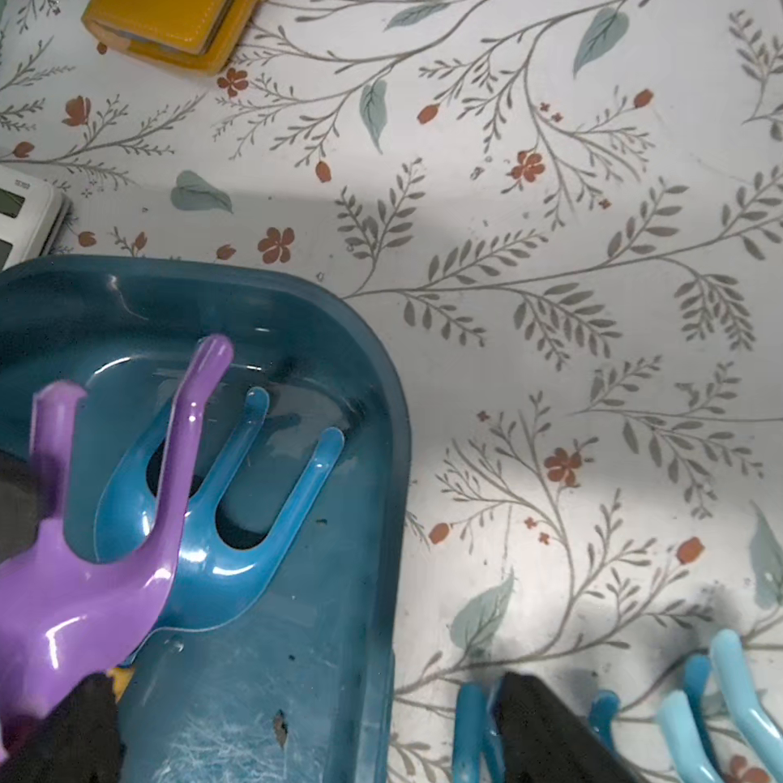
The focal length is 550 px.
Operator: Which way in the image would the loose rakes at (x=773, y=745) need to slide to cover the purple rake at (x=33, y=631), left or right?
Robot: left
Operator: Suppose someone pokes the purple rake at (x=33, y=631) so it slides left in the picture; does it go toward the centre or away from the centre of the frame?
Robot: away from the centre
